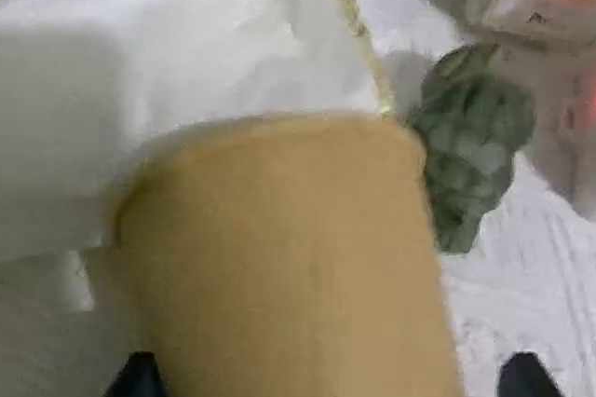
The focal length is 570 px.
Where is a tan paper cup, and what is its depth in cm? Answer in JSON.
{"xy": [277, 246], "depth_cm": 9.0}
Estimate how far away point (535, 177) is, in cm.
19.3
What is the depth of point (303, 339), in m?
0.087
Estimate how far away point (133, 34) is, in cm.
12.4
